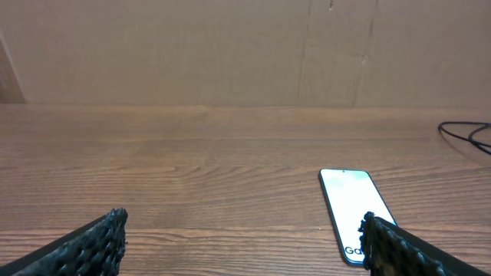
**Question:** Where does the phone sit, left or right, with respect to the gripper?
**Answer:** right

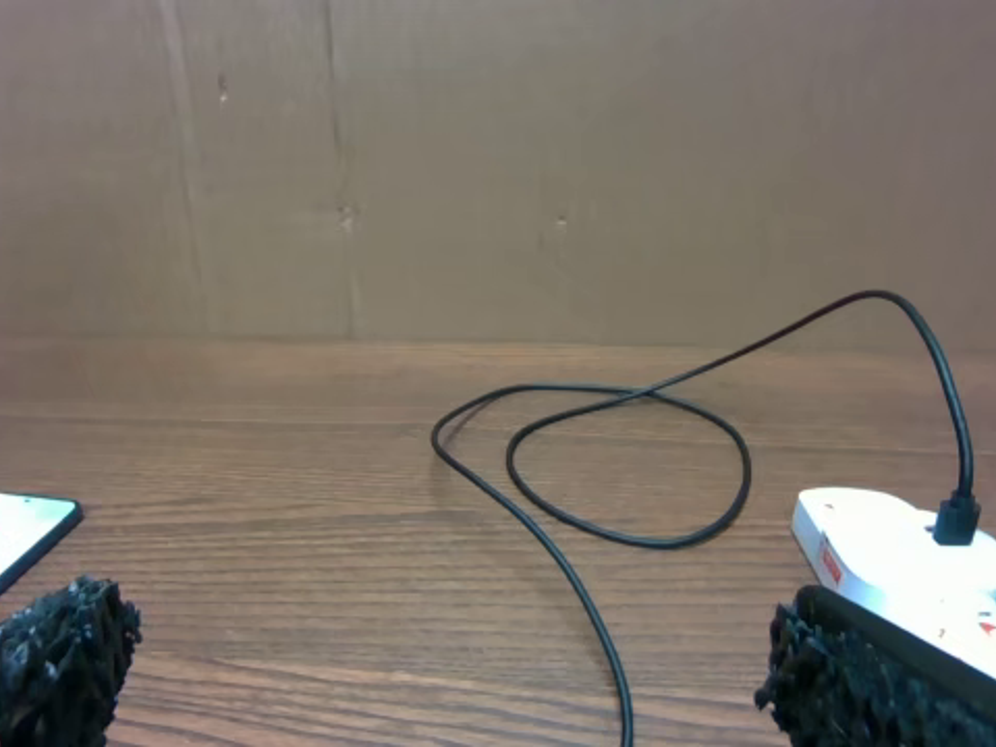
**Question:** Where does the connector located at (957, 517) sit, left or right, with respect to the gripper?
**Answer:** right

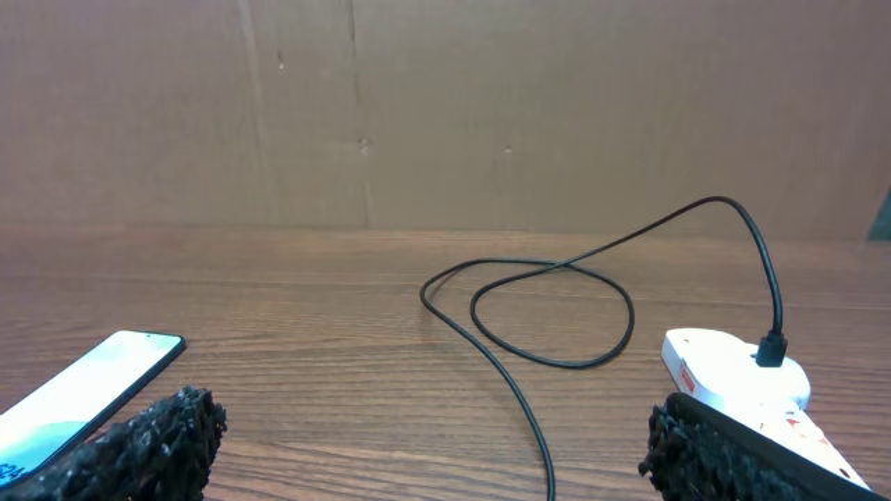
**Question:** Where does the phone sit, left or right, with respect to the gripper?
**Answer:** left

